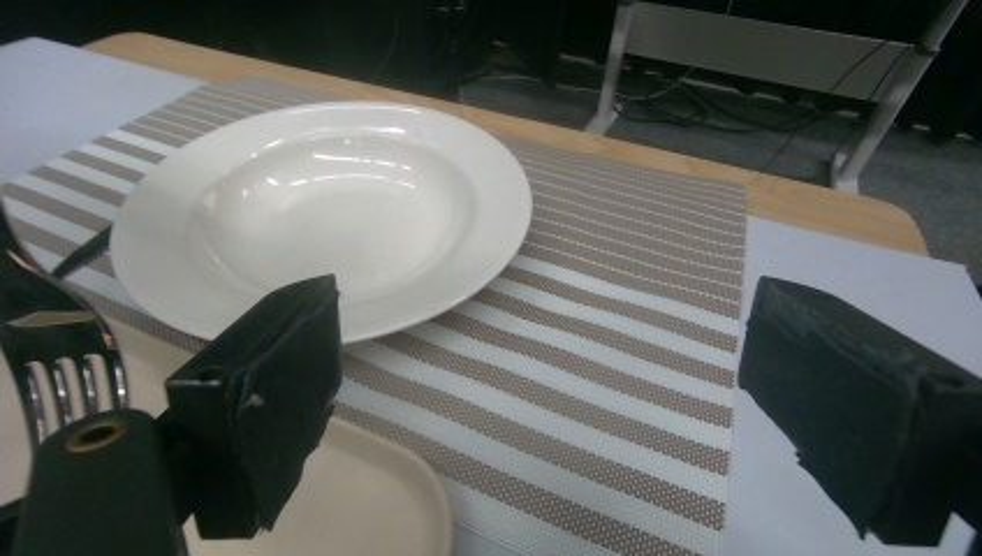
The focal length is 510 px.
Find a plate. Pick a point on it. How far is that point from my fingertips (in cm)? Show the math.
Where the fingertips would meet: pixel (530, 307), depth ≈ 11.2 cm
Plate: pixel (323, 209), depth ≈ 30.3 cm
Forward = object depth - fingertip depth = 30.3 - 11.2 = 19.1 cm
Right of the fingertips ≈ -11.0 cm
Down from the fingertips ≈ -4.7 cm
Total distance = sqrt(forward^2 + right^2 + down^2) = sqrt(19.1^2 + (-11.0)^2 + (-4.7)^2) = 22.5 cm
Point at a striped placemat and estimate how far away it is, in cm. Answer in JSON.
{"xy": [603, 348], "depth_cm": 24.5}
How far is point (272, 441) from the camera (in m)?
0.068
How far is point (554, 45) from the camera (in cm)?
162.7
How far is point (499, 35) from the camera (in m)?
2.051
